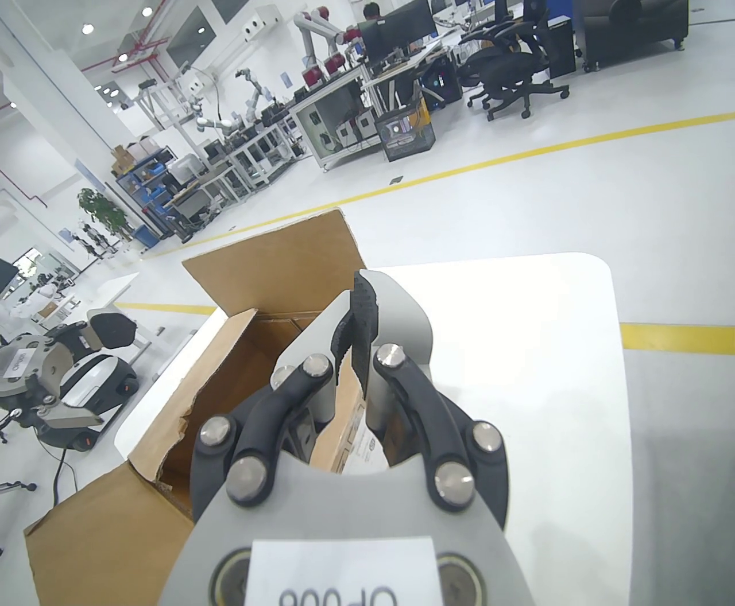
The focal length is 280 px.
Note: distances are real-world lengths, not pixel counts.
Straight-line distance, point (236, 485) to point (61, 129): 6.354 m.
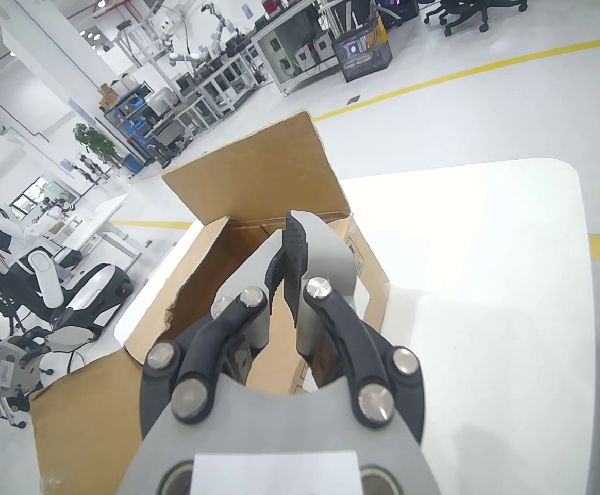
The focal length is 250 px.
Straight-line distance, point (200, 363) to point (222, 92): 5.398 m.
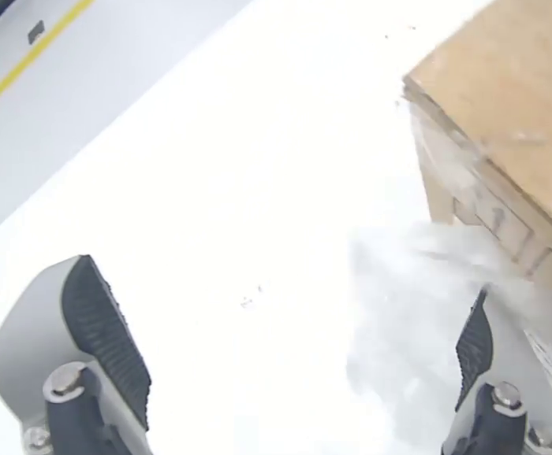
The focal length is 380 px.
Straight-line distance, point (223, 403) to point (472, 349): 0.231 m.
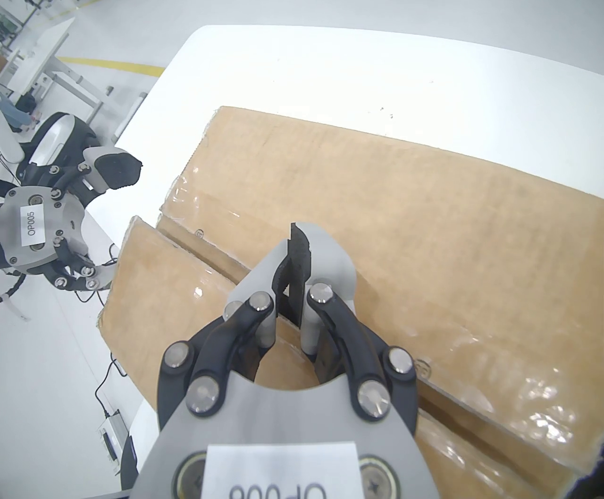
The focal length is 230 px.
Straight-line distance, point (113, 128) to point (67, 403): 1.963 m.
